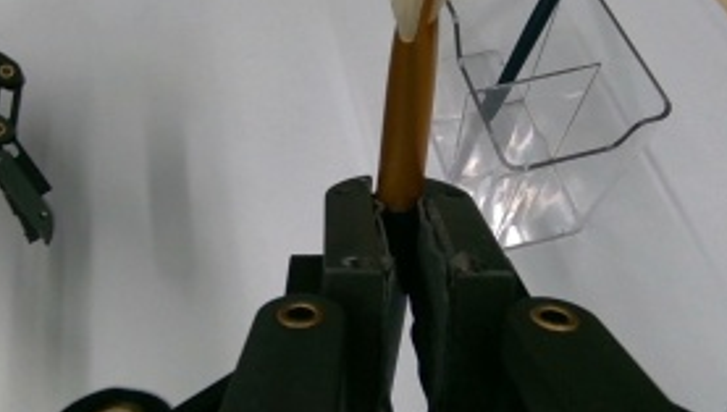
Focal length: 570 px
If I'm looking through this camera, how far away is the spot at (618, 394)?
A) 60 mm
B) 17 mm
C) 32 mm
D) 113 mm
A
Which lies at a shorter distance from the camera: the spot at (40, 166) or the spot at (694, 384)?
A) the spot at (694, 384)
B) the spot at (40, 166)
A
Of the two, the spot at (712, 405) and the spot at (418, 22), which one is farther back?
A) the spot at (712, 405)
B) the spot at (418, 22)
A
How long would a straight line from the spot at (644, 366) to the spot at (40, 166) be?
A) 331 mm
B) 155 mm
A
Please tell me the depth of the spot at (248, 297) as seen from the camera.
A) 139 mm
B) 283 mm
B
What is the distance between the camera and the spot at (644, 366)?
A) 894 mm
B) 488 mm
C) 1636 mm
D) 267 mm
D
What is the direct line distance between the spot at (694, 384) and the spot at (248, 297)?
A) 709 mm
B) 384 mm
C) 113 mm
D) 208 mm
D
